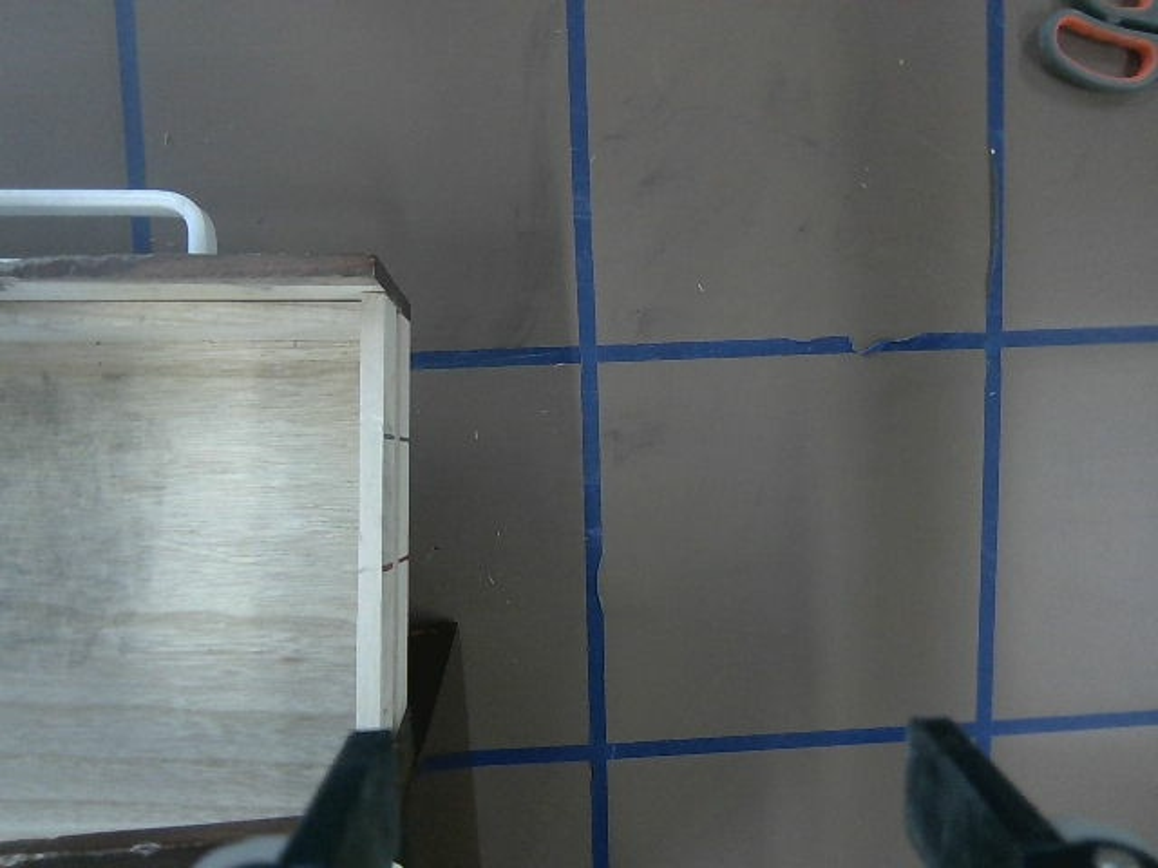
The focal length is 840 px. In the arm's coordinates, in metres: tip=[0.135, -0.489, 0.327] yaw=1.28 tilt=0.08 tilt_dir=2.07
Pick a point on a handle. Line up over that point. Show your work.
Handle: pixel (18, 203)
Spot straight below the gripper: (576, 511)
Error right in the image ~ -0.224 m
Error up in the image ~ 0.150 m
Image right, in the arm's axes = (cos(yaw), sin(yaw)) = (cos(1.28), sin(1.28)) = (0.287, 0.958)
Image up, in the arm's axes = (-sin(yaw), cos(yaw)) = (-0.958, 0.287)
Move = error right * image right + error up * image up = -0.224 * (0.287, 0.958) + 0.150 * (-0.958, 0.287) = (-0.208, -0.172) m
New position = tip + move = (0.135, -0.489) + (-0.208, -0.172) = (-0.073, -0.661) m
Length of the move = sqrt((-0.208)**2 + (-0.172)**2) = 0.270 m
Lined up before the move (within 0.02 m)? 0.270 >= 0.02, so no
